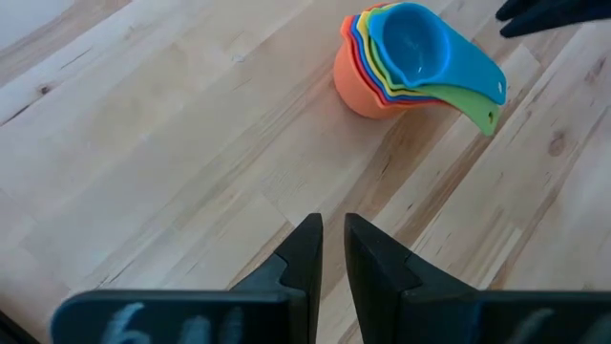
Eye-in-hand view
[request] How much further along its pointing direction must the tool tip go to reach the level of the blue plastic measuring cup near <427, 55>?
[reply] Close to 16.8 centimetres.
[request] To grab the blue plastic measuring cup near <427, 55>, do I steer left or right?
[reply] Easy: right.
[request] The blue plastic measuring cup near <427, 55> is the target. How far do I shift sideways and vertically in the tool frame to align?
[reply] The gripper should go 8.5 centimetres to the right and 6.1 centimetres up.
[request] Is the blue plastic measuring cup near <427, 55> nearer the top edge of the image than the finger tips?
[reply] Yes.
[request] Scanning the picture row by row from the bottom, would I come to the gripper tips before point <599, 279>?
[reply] No.
